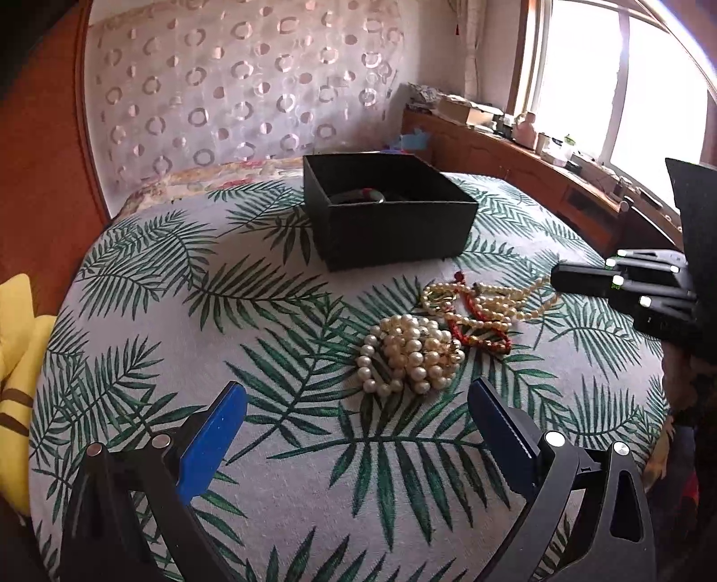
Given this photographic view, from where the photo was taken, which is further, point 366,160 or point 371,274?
point 366,160

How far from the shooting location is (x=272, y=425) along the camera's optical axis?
0.416ft

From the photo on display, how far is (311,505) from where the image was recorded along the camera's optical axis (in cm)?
10.1

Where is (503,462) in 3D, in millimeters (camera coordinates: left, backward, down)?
(-48, -71, 52)

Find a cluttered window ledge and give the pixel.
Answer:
[550, 154]

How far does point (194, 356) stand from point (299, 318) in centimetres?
7.3

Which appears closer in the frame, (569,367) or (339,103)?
(569,367)

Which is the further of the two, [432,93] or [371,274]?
[432,93]

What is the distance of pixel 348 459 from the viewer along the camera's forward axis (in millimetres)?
118

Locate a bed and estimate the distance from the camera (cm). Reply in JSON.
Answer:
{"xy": [148, 286], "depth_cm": 18.4}

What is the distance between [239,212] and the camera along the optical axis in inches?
10.60

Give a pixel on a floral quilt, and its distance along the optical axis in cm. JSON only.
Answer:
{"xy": [215, 177], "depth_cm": 105.7}

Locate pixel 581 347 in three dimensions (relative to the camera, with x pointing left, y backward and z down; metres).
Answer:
(-0.190, -0.176, 0.036)

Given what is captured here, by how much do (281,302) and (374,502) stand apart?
13.7 cm

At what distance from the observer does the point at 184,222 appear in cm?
25.4

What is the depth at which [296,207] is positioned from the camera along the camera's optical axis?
281mm

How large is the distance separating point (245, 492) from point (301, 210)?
0.844 feet

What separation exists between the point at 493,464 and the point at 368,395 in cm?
8.1

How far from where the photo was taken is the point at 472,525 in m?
0.094

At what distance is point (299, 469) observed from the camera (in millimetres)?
112
